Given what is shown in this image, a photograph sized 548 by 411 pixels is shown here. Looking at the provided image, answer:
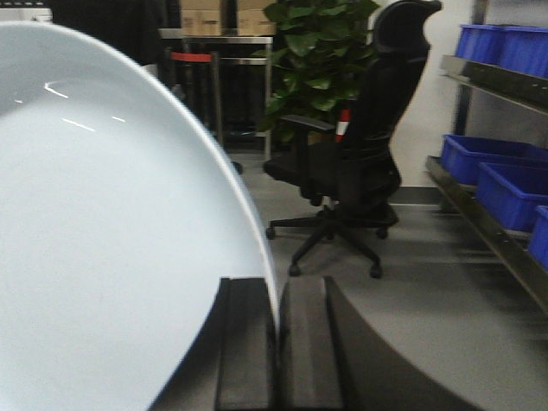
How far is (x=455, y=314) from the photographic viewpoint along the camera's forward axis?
1.783m

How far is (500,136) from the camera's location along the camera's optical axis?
2.537m

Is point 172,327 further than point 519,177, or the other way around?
point 519,177

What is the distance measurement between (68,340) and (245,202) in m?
0.091

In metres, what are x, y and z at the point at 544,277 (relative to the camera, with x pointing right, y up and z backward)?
(0.894, -0.238, -1.431)

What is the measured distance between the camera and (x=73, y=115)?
15.3 centimetres

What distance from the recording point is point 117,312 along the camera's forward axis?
155 mm

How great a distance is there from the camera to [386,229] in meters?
2.395

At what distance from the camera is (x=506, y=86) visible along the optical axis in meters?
1.805

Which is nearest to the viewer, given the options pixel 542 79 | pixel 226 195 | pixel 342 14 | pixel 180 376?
pixel 180 376

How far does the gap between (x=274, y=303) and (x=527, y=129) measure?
285.9 centimetres

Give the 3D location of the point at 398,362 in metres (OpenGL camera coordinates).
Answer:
(0.022, -0.028, -0.077)

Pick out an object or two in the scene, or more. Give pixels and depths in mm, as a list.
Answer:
- large white plate (101, 240): 155 mm

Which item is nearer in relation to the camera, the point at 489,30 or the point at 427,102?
the point at 489,30

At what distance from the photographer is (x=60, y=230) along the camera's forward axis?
15.9 cm

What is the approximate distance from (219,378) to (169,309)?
0.078m

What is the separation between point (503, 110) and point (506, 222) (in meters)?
1.055

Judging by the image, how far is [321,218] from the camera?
222.4 centimetres
